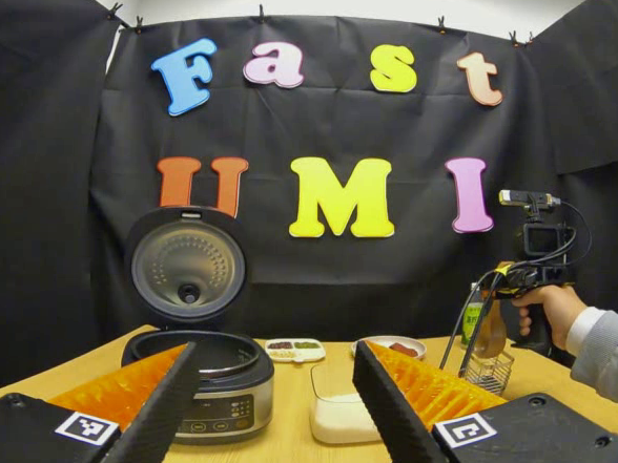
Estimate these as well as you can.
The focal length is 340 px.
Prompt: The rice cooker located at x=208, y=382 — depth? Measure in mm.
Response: about 355 millimeters

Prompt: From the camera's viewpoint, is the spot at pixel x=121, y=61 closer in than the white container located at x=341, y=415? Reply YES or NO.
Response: NO

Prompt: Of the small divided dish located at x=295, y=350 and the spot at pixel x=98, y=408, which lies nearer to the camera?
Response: the spot at pixel x=98, y=408

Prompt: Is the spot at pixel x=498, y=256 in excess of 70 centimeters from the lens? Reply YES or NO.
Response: YES

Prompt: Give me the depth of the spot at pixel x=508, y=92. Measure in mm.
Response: about 1015 millimeters

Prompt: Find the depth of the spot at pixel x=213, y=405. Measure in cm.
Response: about 33.8 centimeters

